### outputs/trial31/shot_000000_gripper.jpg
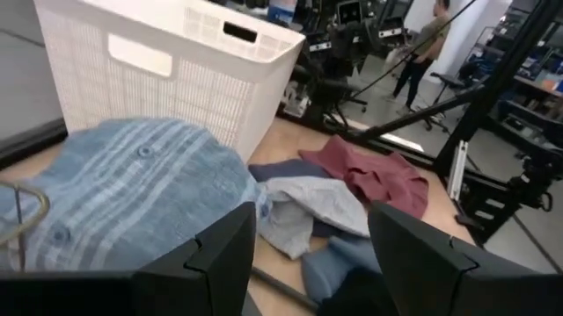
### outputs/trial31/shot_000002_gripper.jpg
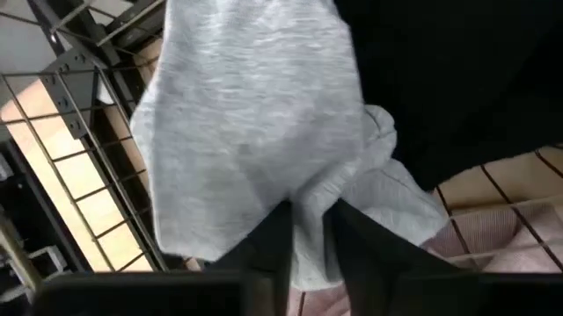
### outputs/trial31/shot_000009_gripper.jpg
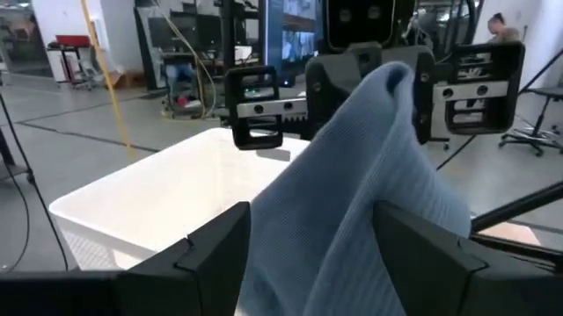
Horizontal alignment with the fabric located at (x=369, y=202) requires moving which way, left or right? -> right
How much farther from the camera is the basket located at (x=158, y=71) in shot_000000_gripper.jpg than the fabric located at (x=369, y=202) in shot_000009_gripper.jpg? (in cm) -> 23.3 centimetres
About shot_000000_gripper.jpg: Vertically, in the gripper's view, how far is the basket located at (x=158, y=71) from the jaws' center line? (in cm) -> 4.0 centimetres up
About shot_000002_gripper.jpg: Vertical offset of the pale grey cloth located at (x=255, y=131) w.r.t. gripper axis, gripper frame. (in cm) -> 3.1 centimetres up
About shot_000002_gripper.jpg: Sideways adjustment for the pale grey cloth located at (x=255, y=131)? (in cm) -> 2.0 centimetres to the left
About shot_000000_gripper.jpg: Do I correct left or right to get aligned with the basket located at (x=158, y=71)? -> left
